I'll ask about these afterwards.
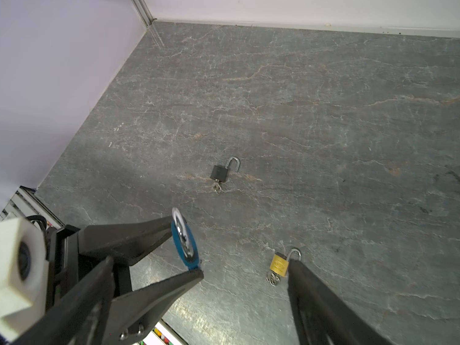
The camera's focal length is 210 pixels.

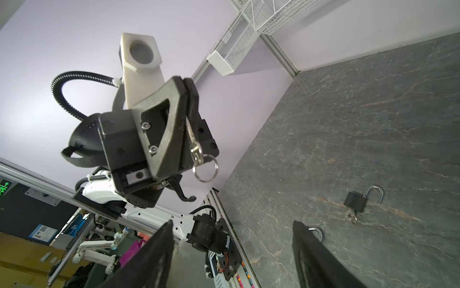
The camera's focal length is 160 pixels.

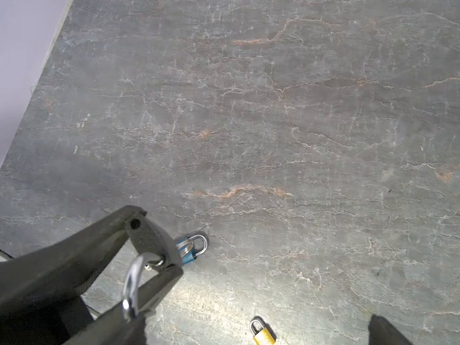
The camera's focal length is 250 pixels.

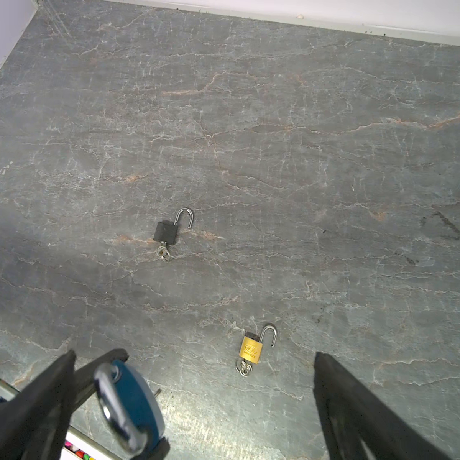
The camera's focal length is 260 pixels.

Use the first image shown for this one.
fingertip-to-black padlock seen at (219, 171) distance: 14.0 in
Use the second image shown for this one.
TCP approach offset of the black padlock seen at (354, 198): 7.0 in
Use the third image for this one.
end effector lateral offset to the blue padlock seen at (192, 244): Left 4.1 in
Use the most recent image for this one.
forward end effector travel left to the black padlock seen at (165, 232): 11.2 in
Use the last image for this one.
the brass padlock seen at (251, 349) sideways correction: Right 3.0 in
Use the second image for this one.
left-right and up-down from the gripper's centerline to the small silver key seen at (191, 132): Left 1.1 in; up 1.6 in
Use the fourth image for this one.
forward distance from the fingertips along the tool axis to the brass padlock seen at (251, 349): 6.5 in
